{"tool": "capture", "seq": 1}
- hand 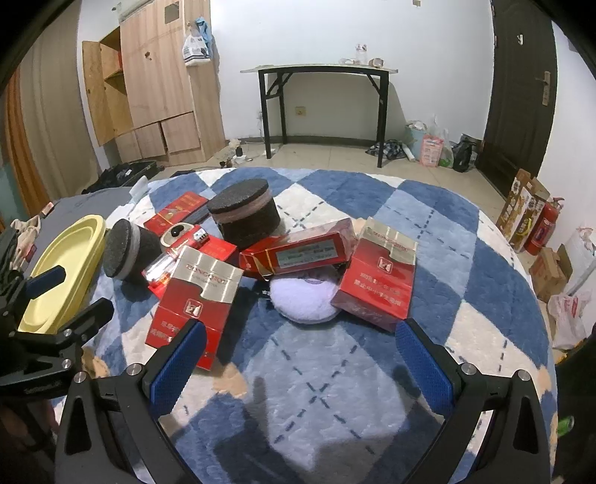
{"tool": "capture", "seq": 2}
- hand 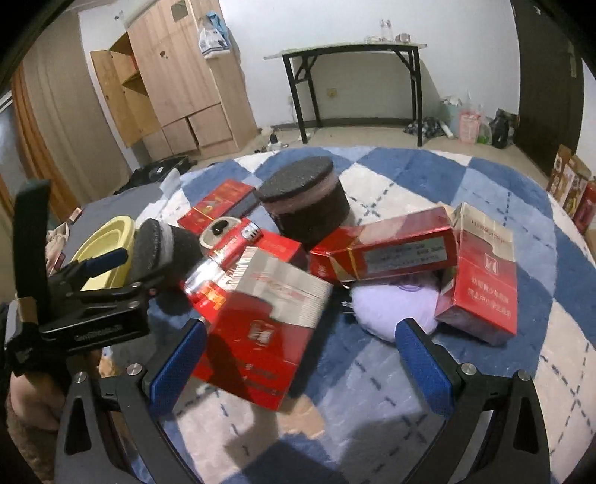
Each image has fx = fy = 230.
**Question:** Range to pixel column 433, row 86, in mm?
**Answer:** 1250

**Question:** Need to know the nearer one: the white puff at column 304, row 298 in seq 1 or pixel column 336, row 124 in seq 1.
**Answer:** white puff at column 304, row 298 in seq 1

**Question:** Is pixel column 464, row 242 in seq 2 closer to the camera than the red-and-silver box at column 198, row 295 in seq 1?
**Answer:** Yes

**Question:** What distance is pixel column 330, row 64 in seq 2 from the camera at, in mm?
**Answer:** 1390

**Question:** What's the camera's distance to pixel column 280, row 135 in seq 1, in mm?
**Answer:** 1933

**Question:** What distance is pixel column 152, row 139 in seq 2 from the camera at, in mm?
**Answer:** 1805

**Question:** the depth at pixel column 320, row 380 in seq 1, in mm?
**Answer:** 166

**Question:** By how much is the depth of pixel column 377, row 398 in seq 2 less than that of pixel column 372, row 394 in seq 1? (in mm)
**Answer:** 38

